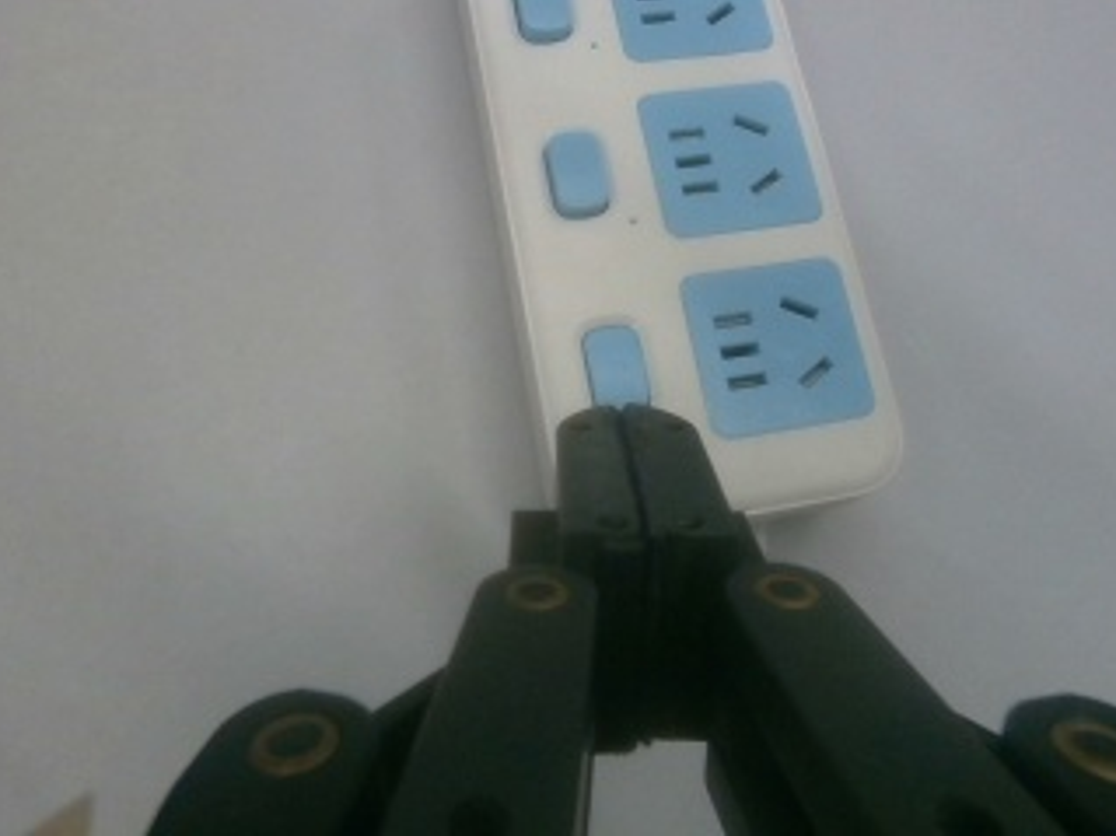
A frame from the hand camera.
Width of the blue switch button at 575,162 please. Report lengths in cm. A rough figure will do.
1
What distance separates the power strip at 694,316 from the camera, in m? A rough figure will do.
0.15
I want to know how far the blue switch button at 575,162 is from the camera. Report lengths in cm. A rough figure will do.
15
